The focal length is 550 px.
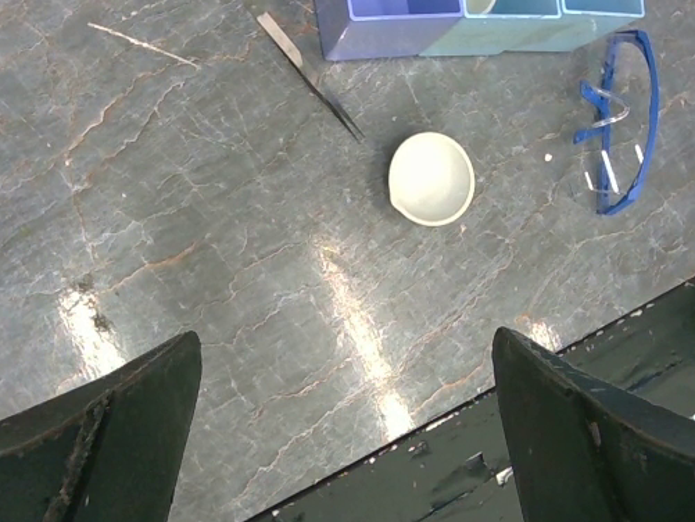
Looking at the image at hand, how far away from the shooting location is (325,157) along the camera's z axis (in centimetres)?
38.1

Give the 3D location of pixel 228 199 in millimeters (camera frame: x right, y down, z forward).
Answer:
(-79, -41, 360)

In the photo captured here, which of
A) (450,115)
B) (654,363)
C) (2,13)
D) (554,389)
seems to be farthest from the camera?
(654,363)

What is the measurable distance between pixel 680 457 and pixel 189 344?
0.110 m

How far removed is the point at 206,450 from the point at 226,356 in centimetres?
6.3

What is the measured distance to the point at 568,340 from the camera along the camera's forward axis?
1.449ft

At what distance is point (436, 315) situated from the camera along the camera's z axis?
40.6 cm

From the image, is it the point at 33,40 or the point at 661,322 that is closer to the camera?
the point at 33,40

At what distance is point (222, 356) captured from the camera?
0.357 metres

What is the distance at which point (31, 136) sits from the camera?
0.325 metres

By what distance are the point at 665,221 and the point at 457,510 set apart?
1.011ft

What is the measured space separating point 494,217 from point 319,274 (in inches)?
5.80

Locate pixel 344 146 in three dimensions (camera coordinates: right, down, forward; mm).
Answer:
(-2, -81, 386)

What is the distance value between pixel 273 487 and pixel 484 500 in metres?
0.166

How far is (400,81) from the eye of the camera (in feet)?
1.313

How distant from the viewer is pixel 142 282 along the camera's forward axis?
343mm

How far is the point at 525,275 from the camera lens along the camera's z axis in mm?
430

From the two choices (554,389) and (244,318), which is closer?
(554,389)

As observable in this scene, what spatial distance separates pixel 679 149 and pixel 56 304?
0.515 meters

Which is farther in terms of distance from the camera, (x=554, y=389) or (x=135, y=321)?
(x=135, y=321)

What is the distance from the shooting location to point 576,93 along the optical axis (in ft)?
1.473

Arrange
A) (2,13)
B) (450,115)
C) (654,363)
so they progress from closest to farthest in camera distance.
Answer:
1. (2,13)
2. (450,115)
3. (654,363)

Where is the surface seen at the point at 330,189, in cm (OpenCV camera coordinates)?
(-1.2, -5.0, 38.2)
